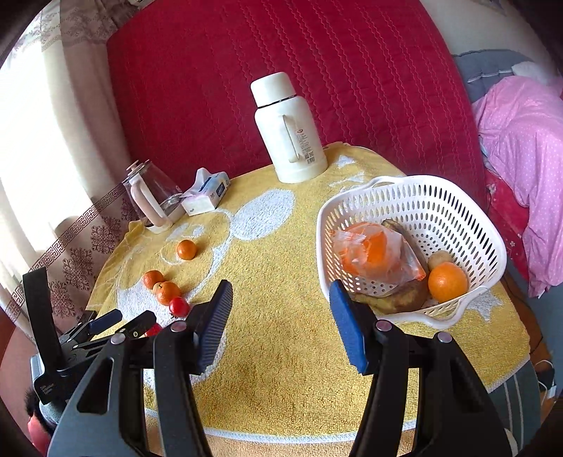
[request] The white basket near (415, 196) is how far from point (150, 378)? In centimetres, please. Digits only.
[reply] 40.5
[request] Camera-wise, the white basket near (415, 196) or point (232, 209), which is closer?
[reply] white basket near (415, 196)
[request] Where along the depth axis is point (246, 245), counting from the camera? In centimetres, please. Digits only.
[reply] 35.6
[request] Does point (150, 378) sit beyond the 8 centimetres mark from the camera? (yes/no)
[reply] Yes.
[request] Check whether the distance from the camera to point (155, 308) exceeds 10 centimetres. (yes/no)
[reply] Yes.
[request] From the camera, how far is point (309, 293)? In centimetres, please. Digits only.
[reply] 23.9
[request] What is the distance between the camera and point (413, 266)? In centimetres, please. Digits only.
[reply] 16.7
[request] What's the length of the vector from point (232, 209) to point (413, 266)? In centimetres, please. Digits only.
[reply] 39.7
